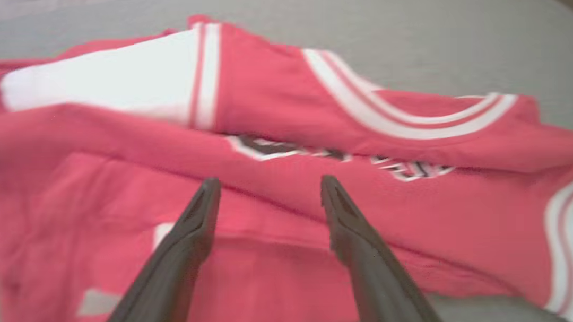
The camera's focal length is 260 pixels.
Find a red-and-white garment and give the pixel. Return JSON.
Answer:
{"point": [302, 118]}
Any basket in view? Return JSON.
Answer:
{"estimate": false}
Between the point at (69, 191) and the point at (371, 55), what's closest to the camera? Return JSON.
Answer:
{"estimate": "point at (69, 191)"}
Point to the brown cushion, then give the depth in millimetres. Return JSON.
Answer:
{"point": null, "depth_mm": null}
